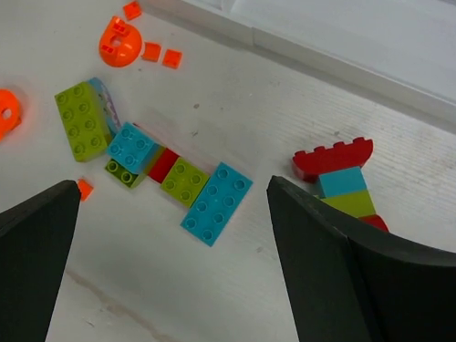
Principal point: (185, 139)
Work out the vector from the gripper's fingertips to the legos, giving x, y, z in centimeters along the camera axes x right, y forward, z up.
(3.2, 14.4, -3.2)

